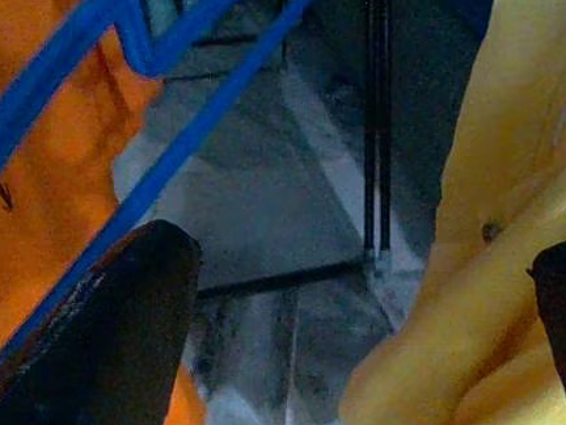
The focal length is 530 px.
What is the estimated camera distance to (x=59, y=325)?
6.9 centimetres

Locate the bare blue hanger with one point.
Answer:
[53, 54]

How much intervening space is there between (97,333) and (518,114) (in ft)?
0.832

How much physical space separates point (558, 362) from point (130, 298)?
0.075 meters

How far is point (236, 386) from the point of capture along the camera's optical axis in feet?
2.645

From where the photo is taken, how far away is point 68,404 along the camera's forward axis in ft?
0.199

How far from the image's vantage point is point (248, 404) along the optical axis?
2.583ft

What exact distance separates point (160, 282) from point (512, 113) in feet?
0.780

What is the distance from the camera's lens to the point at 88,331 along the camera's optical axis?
0.068m

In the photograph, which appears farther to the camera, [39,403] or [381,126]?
[381,126]

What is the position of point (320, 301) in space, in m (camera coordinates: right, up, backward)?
(0.065, -0.154, -0.902)

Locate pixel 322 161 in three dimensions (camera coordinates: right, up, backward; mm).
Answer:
(85, 105, -1103)

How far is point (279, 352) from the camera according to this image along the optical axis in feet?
2.772

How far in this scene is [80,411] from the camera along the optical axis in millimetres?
61

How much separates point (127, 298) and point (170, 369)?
0.021 metres

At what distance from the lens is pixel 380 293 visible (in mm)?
904

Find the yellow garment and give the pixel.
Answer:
(532,200)

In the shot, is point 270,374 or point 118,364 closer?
point 118,364
